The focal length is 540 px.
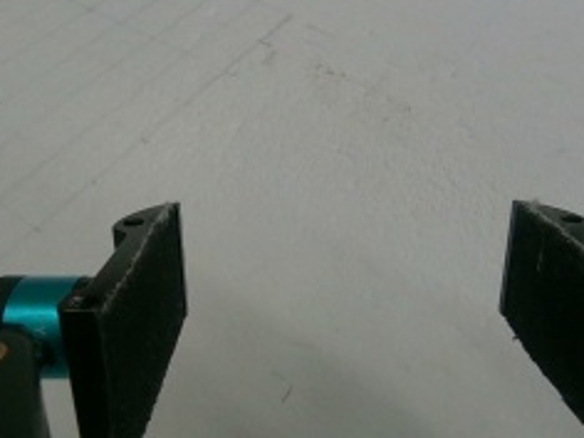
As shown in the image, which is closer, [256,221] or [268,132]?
[256,221]

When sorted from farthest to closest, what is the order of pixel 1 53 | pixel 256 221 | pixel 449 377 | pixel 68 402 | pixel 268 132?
1. pixel 1 53
2. pixel 268 132
3. pixel 256 221
4. pixel 449 377
5. pixel 68 402

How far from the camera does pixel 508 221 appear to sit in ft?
0.567

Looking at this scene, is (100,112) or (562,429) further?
(100,112)

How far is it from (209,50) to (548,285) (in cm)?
17.6

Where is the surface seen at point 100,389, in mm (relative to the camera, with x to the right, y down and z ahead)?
(-25, 22, 69)

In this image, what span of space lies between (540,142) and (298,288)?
4.22 inches

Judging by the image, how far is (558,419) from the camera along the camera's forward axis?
0.444ft

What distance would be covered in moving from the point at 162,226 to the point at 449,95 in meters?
0.150

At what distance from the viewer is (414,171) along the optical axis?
0.185 m

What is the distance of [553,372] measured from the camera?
0.087 metres

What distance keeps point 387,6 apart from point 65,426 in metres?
0.214

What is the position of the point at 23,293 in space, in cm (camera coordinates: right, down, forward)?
(-4.0, 1.1, 7.9)

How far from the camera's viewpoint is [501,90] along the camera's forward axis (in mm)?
211

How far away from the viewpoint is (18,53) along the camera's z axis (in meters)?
0.222

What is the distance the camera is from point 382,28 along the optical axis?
0.772ft

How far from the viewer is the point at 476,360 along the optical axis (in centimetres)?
14.5

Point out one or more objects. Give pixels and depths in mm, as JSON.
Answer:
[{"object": "white gridded mat", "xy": [382, 73], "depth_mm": 216}]
